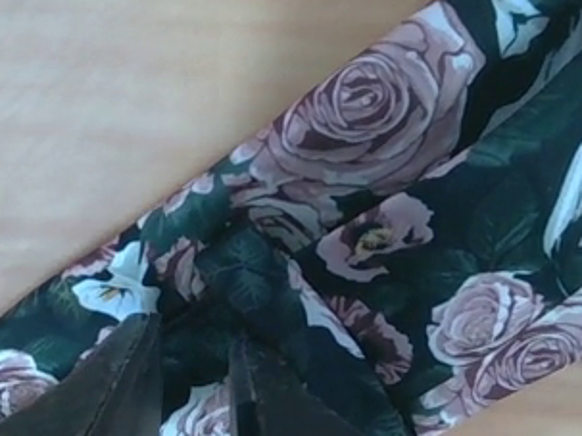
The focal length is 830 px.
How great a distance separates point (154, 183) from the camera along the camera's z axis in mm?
142

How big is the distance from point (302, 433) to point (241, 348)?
35mm

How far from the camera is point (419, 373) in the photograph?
5.76 inches

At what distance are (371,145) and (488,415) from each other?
0.193 feet

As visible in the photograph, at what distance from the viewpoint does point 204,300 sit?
0.14 metres

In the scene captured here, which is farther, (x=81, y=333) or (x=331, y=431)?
(x=81, y=333)

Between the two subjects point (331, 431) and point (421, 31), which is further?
point (421, 31)

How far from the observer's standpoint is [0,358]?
154 mm

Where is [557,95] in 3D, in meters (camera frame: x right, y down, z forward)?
(0.040, -0.019, 0.130)

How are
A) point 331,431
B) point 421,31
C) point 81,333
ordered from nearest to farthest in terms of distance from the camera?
point 331,431
point 421,31
point 81,333

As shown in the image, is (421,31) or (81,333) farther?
(81,333)

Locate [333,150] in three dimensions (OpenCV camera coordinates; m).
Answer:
(0.007, -0.011, 0.136)

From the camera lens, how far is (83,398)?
0.10 m

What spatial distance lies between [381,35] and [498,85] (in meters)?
0.02

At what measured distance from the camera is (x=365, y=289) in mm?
142

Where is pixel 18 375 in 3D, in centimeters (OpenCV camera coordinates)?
(-5.3, 3.0, 15.5)

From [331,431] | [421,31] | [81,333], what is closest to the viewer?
[331,431]

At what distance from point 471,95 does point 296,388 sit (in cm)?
5.5

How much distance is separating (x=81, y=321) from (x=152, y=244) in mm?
21

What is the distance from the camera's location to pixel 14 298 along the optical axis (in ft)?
0.50

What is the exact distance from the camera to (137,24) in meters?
0.13

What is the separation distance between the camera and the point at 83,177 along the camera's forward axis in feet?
0.47
